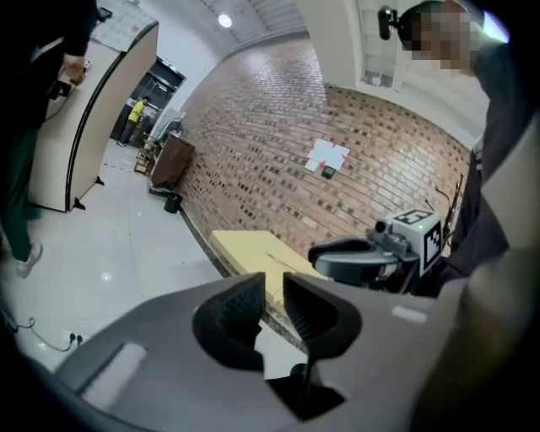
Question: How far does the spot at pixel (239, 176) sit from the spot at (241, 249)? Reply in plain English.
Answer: Straight-line distance, the spot at (241, 249) to the spot at pixel (239, 176): 981 millimeters.

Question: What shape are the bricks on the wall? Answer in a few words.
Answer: Rectangular

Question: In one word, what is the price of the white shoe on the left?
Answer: Unknown

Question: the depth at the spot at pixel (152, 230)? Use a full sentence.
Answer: Seen from the camera, the spot at pixel (152, 230) lies at a depth of 1116 millimeters.

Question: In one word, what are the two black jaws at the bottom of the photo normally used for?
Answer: Gripping

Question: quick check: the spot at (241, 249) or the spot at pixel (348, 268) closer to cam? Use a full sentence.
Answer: Comparing the spot at (241, 249) with the spot at pixel (348, 268), the nearer to the camera is the spot at pixel (348, 268).

